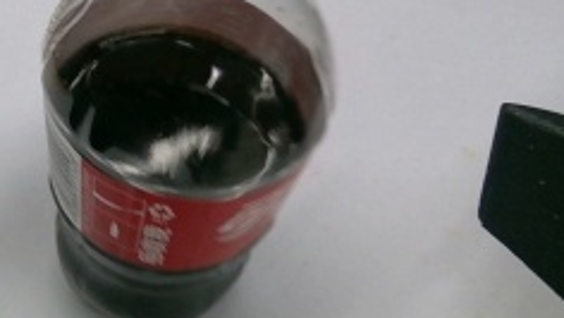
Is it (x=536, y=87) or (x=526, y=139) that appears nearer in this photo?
(x=526, y=139)

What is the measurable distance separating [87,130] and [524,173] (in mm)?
76

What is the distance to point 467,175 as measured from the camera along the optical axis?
255mm

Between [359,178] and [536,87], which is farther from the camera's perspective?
[536,87]

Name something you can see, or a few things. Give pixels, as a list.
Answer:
- uncapped cola bottle (187, 127)

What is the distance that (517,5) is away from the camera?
352 millimetres

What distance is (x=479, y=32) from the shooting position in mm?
325

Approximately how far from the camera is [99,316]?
0.560 ft

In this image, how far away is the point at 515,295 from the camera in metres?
0.226

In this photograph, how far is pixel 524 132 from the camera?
86 millimetres

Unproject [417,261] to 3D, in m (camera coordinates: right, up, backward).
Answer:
(0.052, -0.040, -0.221)

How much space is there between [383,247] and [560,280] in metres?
0.139

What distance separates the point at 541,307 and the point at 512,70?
5.51 inches

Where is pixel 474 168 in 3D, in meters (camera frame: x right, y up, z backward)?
(0.087, -0.004, -0.259)

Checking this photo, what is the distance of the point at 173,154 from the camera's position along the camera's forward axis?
107mm

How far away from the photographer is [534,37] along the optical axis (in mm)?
336

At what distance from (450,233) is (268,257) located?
0.081m
